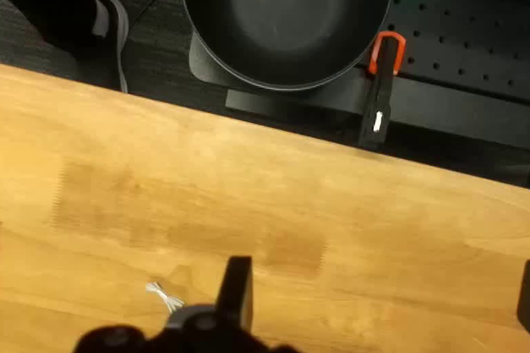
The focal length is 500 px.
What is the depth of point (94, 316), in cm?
50.9
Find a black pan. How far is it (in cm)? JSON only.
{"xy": [287, 11], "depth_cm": 56.5}
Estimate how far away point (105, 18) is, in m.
1.25
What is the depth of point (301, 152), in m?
0.51
